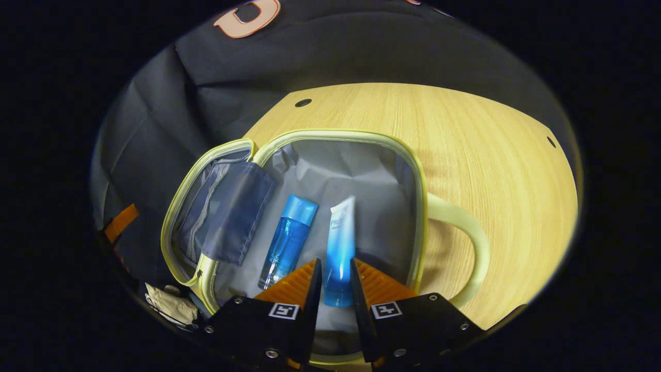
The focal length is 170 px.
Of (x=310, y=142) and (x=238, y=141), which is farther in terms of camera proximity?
(x=238, y=141)

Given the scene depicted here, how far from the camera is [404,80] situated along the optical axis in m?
0.349

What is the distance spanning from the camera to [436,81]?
0.304 m

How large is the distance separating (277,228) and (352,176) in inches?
5.01

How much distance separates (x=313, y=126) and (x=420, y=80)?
0.353m

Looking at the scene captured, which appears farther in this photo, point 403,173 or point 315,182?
point 315,182

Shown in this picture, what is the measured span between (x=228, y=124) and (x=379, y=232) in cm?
78.8

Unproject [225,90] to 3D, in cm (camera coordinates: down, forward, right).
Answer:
(-48.6, 46.4, -46.3)

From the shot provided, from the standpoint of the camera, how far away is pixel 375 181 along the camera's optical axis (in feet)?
0.708

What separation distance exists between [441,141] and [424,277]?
236mm

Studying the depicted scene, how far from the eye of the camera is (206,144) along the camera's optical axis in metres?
0.550

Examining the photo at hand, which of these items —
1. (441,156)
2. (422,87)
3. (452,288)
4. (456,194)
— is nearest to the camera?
(452,288)

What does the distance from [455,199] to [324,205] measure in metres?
0.178

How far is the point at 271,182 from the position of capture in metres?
0.223

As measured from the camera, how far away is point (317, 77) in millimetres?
418

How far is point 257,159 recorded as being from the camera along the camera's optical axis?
20.8cm

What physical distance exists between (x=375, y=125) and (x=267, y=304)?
12.89 inches

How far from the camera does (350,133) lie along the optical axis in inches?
7.34

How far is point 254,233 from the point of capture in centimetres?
19.9

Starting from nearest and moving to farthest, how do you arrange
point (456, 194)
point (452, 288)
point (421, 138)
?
point (452, 288), point (456, 194), point (421, 138)

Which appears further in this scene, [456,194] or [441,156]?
[441,156]

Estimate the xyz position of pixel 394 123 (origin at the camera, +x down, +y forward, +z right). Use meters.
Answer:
(-0.145, 0.278, 0.113)

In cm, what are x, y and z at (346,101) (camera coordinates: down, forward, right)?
(-25.5, 36.2, 3.1)
